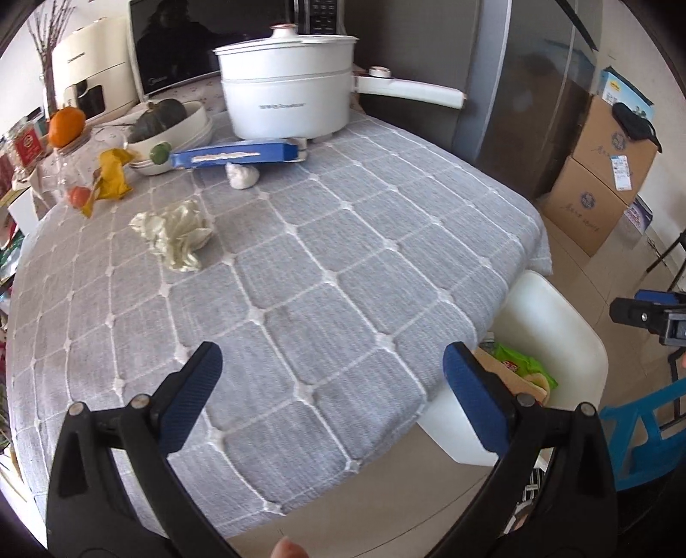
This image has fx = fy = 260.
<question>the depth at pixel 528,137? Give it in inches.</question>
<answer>19 inches</answer>
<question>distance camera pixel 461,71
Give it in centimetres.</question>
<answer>38 centimetres</answer>
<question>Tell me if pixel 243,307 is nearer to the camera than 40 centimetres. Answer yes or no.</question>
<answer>yes</answer>
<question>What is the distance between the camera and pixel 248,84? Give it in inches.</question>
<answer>12 inches</answer>
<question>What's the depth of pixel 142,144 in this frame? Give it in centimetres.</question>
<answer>29 centimetres</answer>
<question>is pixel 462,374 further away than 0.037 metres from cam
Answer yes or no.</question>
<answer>yes</answer>
